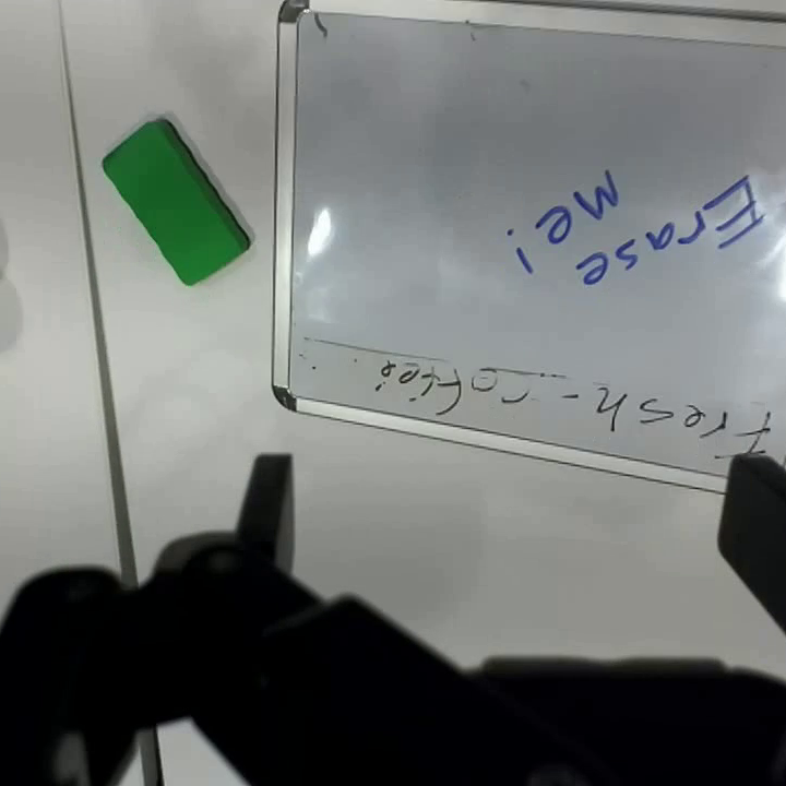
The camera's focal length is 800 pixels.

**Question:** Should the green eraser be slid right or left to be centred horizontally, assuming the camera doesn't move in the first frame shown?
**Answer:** Right

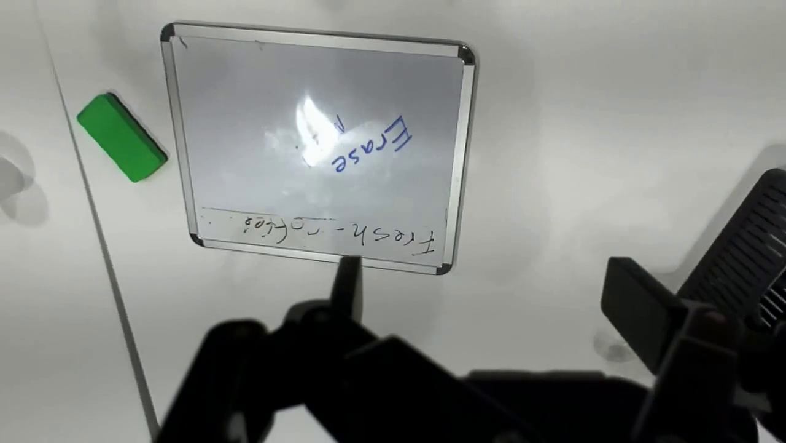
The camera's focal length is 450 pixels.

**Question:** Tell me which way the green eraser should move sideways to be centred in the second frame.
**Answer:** Right

